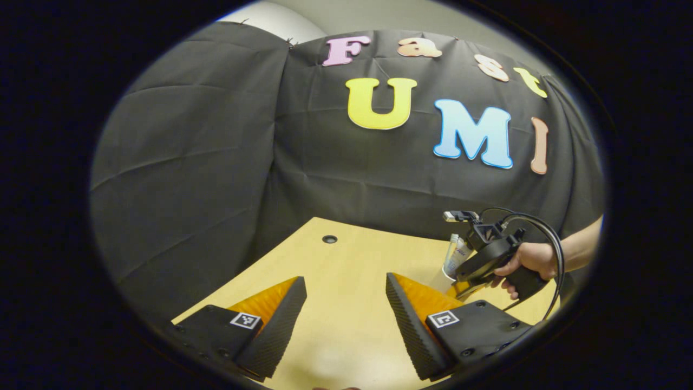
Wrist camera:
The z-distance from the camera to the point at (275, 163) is 103.3 centimeters.
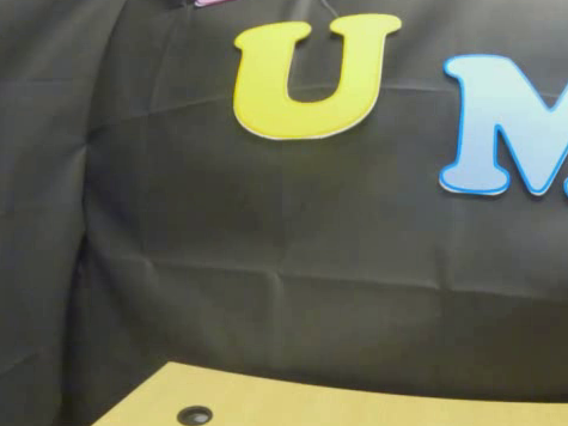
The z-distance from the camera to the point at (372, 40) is 72.9 centimeters.
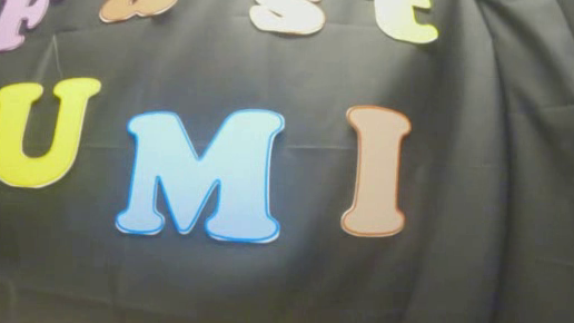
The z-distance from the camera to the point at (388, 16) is 95.6 centimeters.
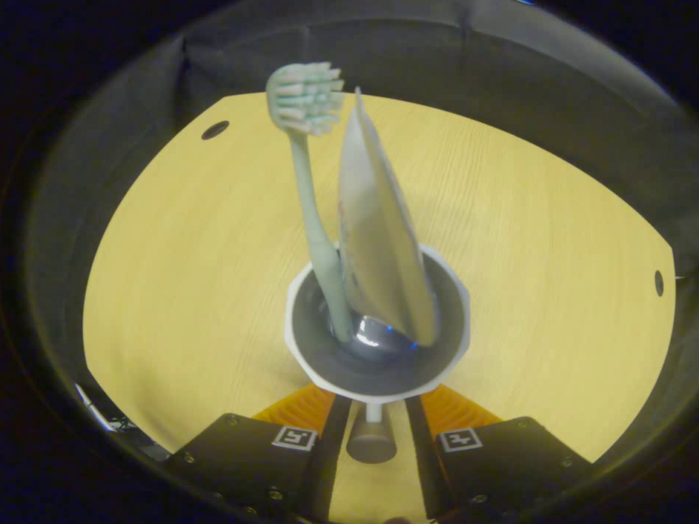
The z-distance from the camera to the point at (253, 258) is 25.2 centimeters.
